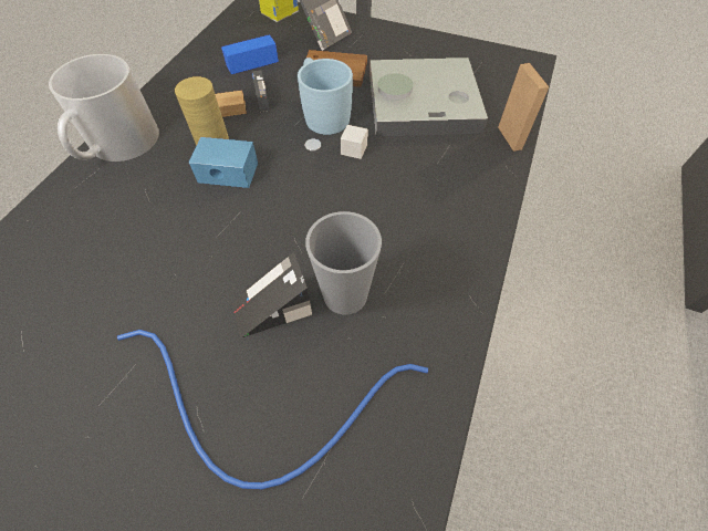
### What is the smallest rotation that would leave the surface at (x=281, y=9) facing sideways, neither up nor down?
1 degree

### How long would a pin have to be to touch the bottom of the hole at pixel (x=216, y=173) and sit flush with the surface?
1.2 cm

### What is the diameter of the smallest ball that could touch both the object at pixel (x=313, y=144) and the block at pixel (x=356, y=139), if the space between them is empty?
3.1 cm

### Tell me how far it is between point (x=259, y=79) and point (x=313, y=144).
13.8 cm

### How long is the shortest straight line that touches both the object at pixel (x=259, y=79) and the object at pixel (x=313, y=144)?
8.7 cm

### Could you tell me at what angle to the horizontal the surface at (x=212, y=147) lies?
0 degrees

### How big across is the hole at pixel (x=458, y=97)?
2.9 cm

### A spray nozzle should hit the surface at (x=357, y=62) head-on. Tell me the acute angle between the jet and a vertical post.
1 degree

